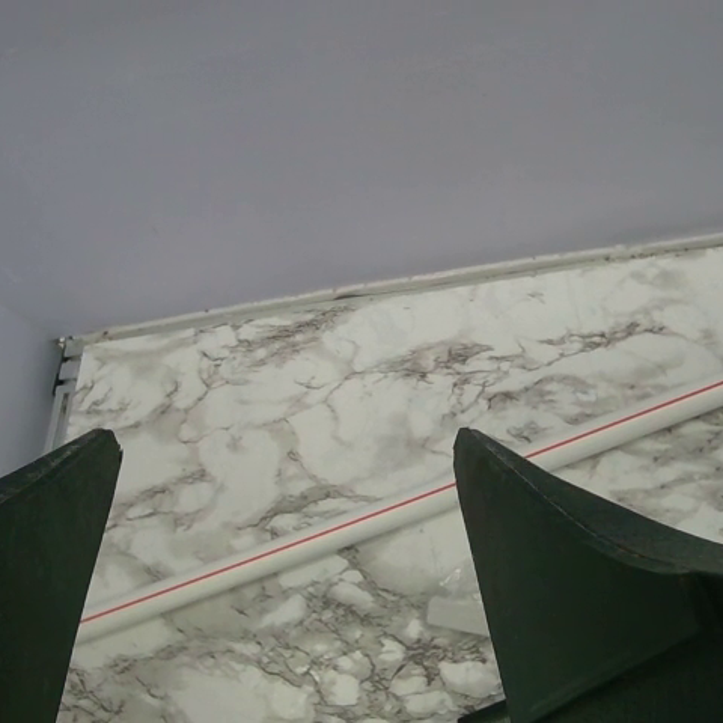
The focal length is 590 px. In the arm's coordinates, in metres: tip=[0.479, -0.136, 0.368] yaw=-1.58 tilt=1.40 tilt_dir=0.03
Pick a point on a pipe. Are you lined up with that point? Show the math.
Pipe: at (580, 443)
Going straight down, the gripper lands at: (414, 618)
Error right in the image ≈ 0.140 m
Error up in the image ≈ 0.118 m
Image right, in the arm's axes = (cos(yaw), sin(yaw)) = (cos(-1.58), sin(-1.58)) = (-0.009, -1.000)
Image up, in the arm's axes = (-sin(yaw), cos(yaw)) = (1.000, -0.009)
Move = error right · image right + error up · image up = 0.140 · (-0.009, -1.000) + 0.118 · (1.000, -0.009) = (0.117, -0.141) m
Goal = tip + move = (0.479, -0.136) + (0.117, -0.141) = (0.596, -0.277) m
Distance to move = √(0.117² + (-0.141)²) = 0.183 m
Lined up (within 0.02 m)? 0.183 ≥ 0.02, so no
